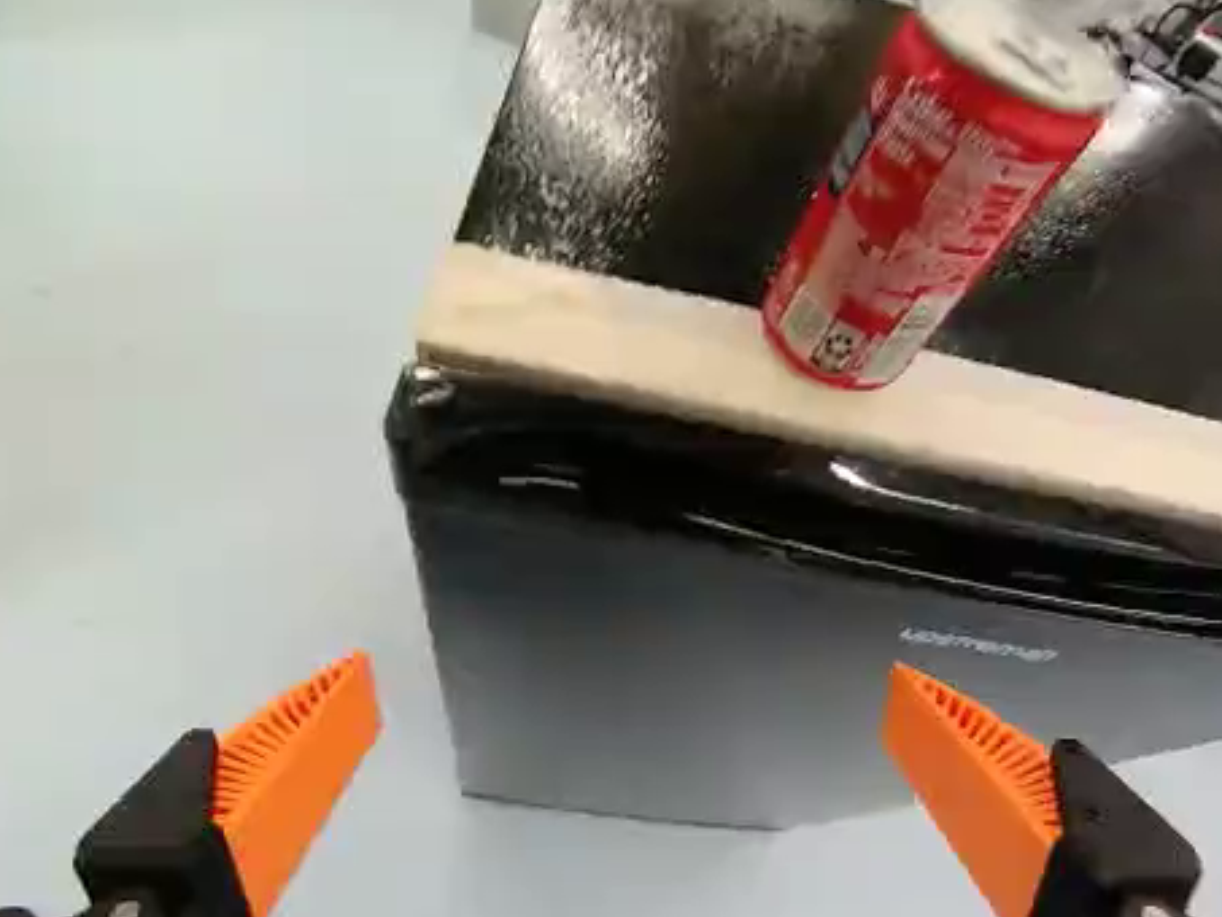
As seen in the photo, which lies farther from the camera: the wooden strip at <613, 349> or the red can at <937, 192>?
the wooden strip
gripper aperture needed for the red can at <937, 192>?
approximately 5.4 centimeters
